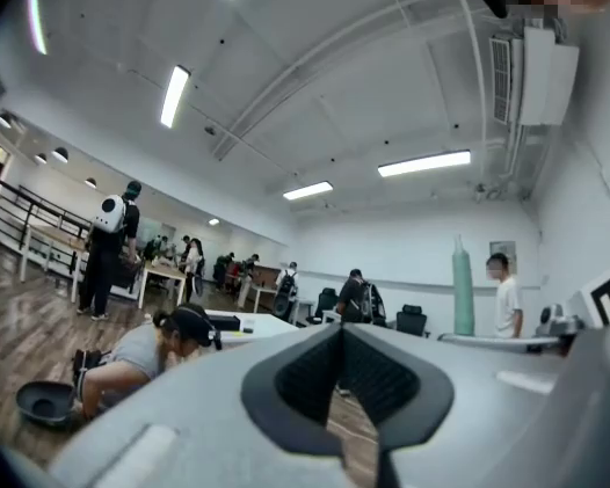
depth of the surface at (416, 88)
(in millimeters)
1380
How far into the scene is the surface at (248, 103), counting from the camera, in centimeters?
237.2
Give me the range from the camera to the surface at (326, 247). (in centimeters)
448.8
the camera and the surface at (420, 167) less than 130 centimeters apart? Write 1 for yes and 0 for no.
0
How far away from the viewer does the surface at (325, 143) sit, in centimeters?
276.3
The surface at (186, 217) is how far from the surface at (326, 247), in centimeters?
446.8
